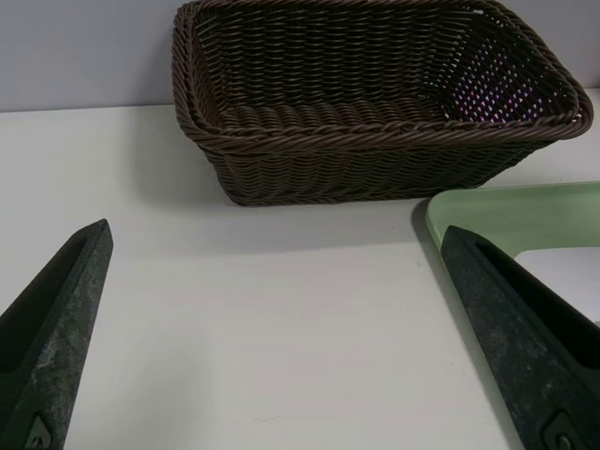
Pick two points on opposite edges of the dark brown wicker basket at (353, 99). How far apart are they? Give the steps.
Actual size ≈ 29.3 cm
Edge pixels: (175, 102), (589, 102)
Apparent size = 589 - 175 = 414 px
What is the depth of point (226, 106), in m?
0.448
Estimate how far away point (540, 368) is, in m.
0.081
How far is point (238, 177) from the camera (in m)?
0.337
